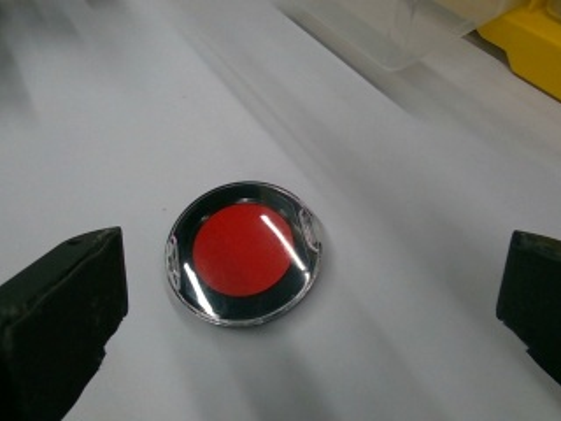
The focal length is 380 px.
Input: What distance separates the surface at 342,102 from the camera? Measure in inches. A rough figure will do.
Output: 8 in.
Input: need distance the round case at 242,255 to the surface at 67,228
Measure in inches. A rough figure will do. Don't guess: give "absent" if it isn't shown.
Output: 3 in.
